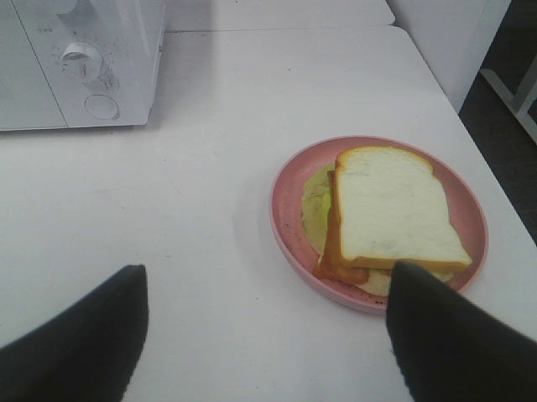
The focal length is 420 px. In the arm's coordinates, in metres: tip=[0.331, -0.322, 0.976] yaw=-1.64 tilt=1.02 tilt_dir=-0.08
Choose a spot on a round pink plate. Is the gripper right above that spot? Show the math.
Round pink plate: at (285, 221)
Spot straight below the gripper: below the image
Error right in the image ≈ 0.030 m
Error up in the image ≈ 0.180 m
Image right, in the arm's axes = (cos(yaw), sin(yaw)) = (cos(-1.64), sin(-1.64)) = (-0.069, -0.998)
Image up, in the arm's axes = (-sin(yaw), cos(yaw)) = (0.998, -0.069)
Move = error right × image right + error up × image up = 0.030 × (-0.069, -0.998) + 0.180 × (0.998, -0.069) = (0.178, -0.042) m
Target = tip + move = (0.331, -0.322) + (0.178, -0.042) = (0.509, -0.364) m
Distance to move = √(0.178² + (-0.042)²) = 0.183 m
Lined up (within 0.02 m)? 0.183 ≥ 0.02, so no
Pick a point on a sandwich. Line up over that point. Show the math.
Sandwich: at (390, 210)
Spot straight below the gripper: below the image
Error right in the image ≈ 0.121 m
Error up in the image ≈ 0.164 m
Image right, in the arm's axes = (cos(yaw), sin(yaw)) = (cos(-1.64), sin(-1.64)) = (-0.069, -0.998)
Image up, in the arm's axes = (-sin(yaw), cos(yaw)) = (0.998, -0.069)
Move = error right × image right + error up × image up = 0.121 × (-0.069, -0.998) + 0.164 × (0.998, -0.069) = (0.155, -0.132) m
Target = tip + move = (0.331, -0.322) + (0.155, -0.132) = (0.486, -0.454) m
Distance to move = √(0.155² + (-0.132)²) = 0.204 m
Lined up before moving (within 0.02 m)? 0.204 ≥ 0.02, so no
